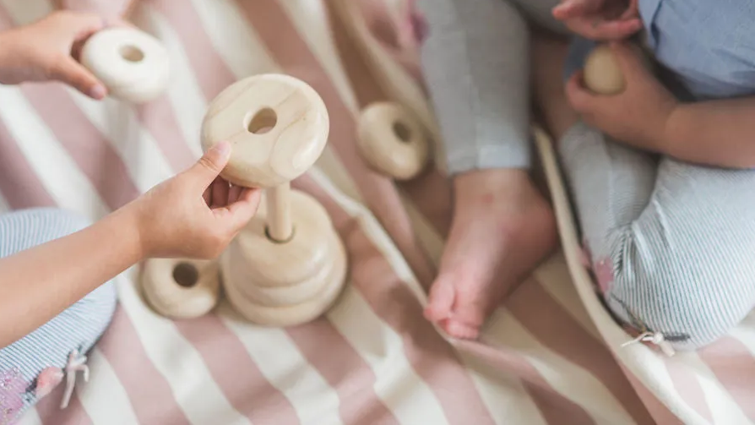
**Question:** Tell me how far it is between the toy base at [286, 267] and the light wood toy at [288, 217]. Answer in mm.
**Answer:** 33 mm

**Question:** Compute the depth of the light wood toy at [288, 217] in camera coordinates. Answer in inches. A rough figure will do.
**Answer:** 29 in

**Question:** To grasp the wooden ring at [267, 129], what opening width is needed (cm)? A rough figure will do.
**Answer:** 7 cm

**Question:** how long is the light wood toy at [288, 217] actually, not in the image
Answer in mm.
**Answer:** 163 mm

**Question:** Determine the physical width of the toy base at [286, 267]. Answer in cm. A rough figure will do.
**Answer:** 8 cm

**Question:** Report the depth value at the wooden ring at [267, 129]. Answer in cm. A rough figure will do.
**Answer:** 66 cm

